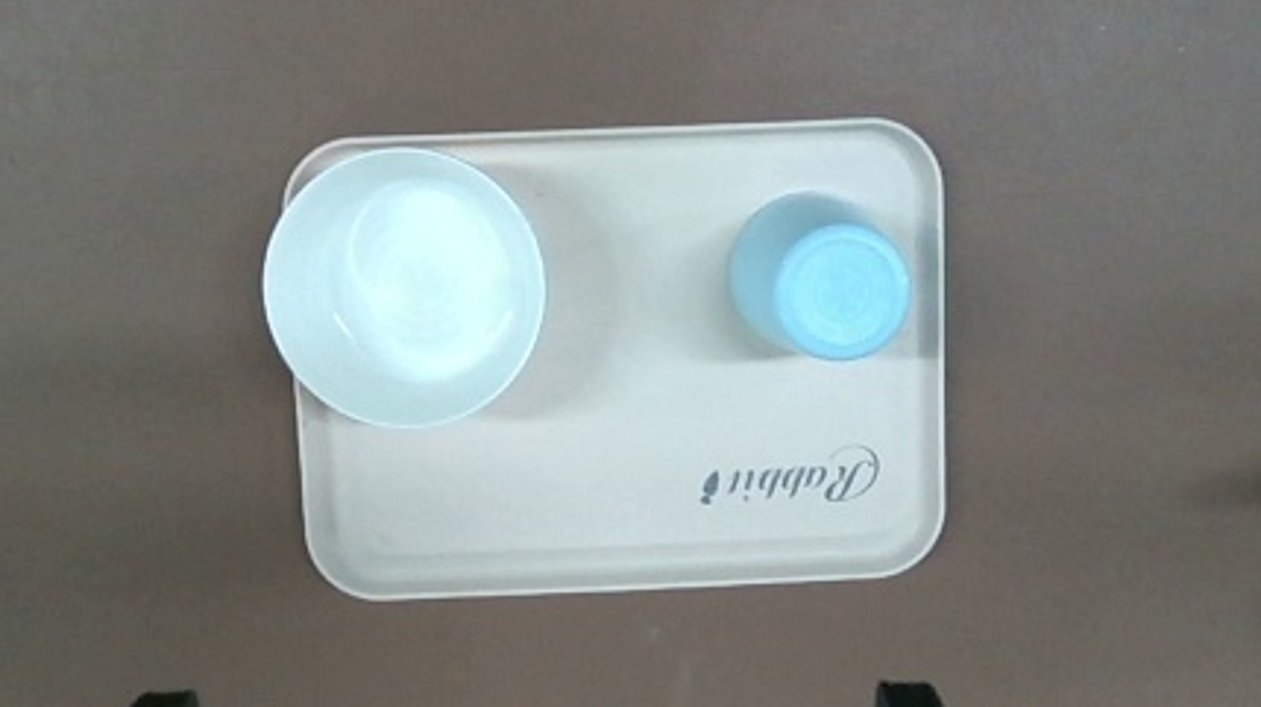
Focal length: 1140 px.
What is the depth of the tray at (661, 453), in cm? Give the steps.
Real span: about 22.0 cm
Opposite edges: (611, 129), (628, 586)
Span in pixels = sqrt((628 - 611)^2 + (586 - 129)^2) = 457 px
Distance from the camera = focal length * real span / span in pixels = 1140 * 22.0 / 457 = 54.9 cm
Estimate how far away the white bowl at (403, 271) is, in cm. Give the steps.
Real span: about 11.9 cm
Opposite edges: (404, 148), (404, 426)
Span in pixels = 426 - 148 = 278 px
Distance from the camera = focal length * real span / span in pixels = 1140 * 11.9 / 278 = 48.8 cm
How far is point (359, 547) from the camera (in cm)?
54.7
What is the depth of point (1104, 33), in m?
0.531
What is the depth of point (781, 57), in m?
0.529
